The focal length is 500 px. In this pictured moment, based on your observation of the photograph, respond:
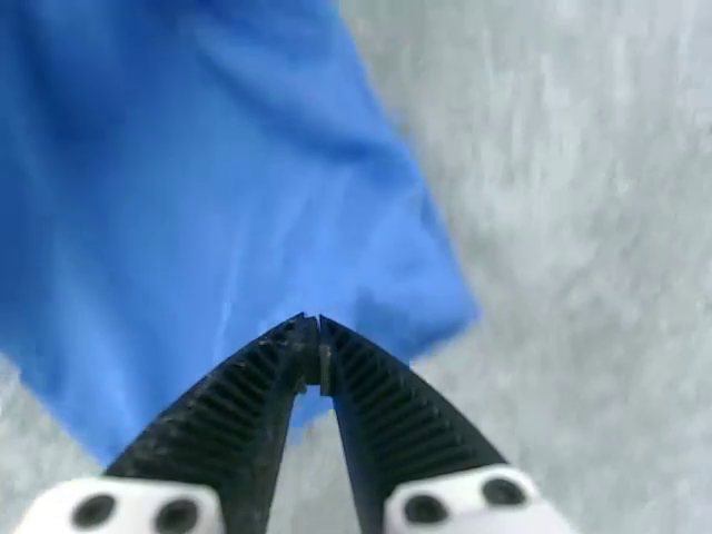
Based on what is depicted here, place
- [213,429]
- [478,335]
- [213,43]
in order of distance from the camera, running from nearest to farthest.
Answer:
[213,429] → [213,43] → [478,335]

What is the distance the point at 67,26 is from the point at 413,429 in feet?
0.527

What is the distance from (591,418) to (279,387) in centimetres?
17.2

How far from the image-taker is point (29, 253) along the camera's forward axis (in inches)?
7.25

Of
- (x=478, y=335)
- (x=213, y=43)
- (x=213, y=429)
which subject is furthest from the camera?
(x=478, y=335)

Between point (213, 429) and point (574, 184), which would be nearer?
point (213, 429)

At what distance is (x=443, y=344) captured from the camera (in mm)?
206

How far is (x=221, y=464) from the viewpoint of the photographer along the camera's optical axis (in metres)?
0.085

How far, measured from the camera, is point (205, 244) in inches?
7.30

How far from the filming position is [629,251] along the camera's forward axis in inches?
7.78

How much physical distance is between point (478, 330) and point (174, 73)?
0.483 ft

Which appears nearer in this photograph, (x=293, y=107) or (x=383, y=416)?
(x=383, y=416)

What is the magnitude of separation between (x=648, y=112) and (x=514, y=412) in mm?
129

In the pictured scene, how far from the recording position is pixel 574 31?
0.556ft

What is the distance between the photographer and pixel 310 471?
22.2 cm

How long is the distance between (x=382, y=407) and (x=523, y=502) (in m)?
0.031

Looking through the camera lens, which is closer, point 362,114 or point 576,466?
point 362,114

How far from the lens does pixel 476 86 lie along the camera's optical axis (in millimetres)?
175

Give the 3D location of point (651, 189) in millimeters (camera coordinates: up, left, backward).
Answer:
(26, -113, -190)

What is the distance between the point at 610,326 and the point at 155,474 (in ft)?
0.615

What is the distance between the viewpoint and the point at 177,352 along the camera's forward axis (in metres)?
0.198

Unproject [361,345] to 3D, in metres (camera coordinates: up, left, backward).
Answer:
(-0.020, -0.003, -0.120)

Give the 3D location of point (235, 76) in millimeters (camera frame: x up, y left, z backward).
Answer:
(61, 38, -168)
